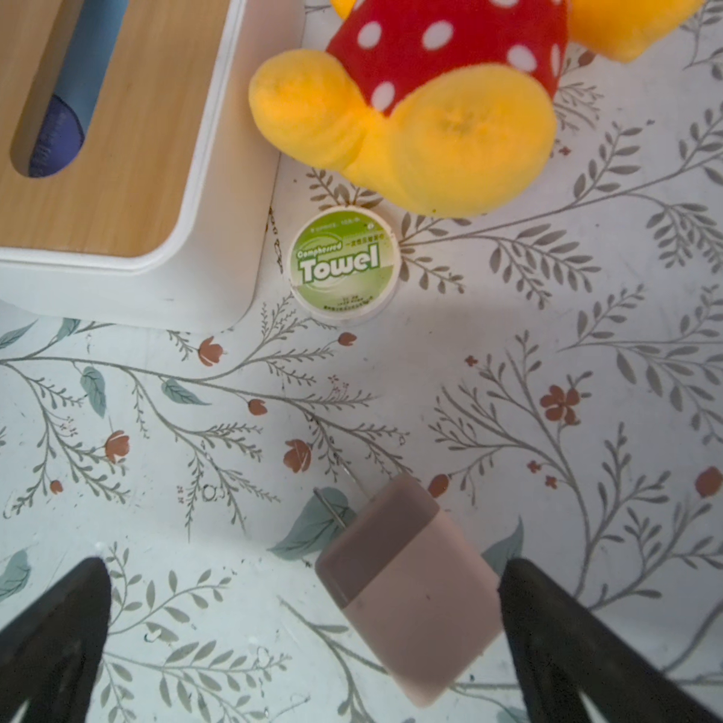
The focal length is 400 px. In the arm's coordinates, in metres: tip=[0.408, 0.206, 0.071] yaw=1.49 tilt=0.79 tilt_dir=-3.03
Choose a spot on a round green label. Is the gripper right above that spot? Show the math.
Round green label: pixel (341, 269)
Spot straight below the gripper: (329, 562)
Offset right in the picture: about 0.005 m
Offset up in the picture: about 0.099 m
Picture right, in the arm's axes = (cos(yaw), sin(yaw)) = (cos(1.49), sin(1.49)) = (0.081, 0.997)
Picture up, in the arm's axes = (-sin(yaw), cos(yaw)) = (-0.997, 0.081)
Move = offset right * picture right + offset up * picture up = 0.005 * (0.081, 0.997) + 0.099 * (-0.997, 0.081) = (-0.098, 0.013) m
New position = tip + move = (0.408, 0.206) + (-0.098, 0.013) = (0.310, 0.219) m
Length of the move = sqrt((-0.098)^2 + 0.013^2) = 0.099 m
Lined up (within 0.02 m)? 0.099 >= 0.02, so no
